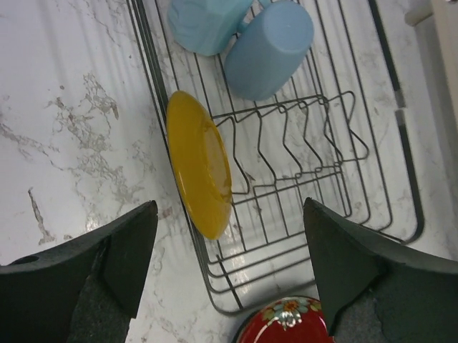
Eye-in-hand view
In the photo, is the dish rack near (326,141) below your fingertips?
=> No.
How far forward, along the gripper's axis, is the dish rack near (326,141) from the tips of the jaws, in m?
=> 0.215 m forward.
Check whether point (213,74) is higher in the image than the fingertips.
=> Yes.
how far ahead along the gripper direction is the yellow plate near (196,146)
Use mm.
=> It's 80 mm.
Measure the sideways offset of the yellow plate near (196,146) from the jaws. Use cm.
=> Roughly 2.8 cm to the left for the yellow plate near (196,146).
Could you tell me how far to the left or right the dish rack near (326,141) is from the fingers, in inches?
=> My estimate is 5.4 in to the right.
